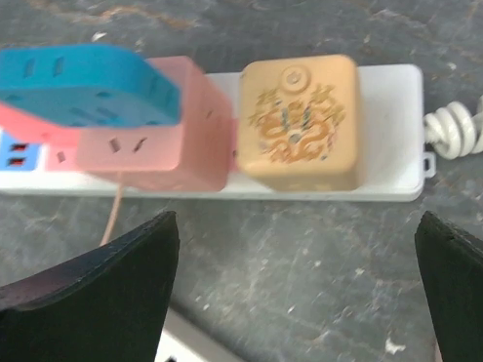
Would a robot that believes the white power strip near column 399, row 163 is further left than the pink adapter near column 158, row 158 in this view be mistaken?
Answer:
yes
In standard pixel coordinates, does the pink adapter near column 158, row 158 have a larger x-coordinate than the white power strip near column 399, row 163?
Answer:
no
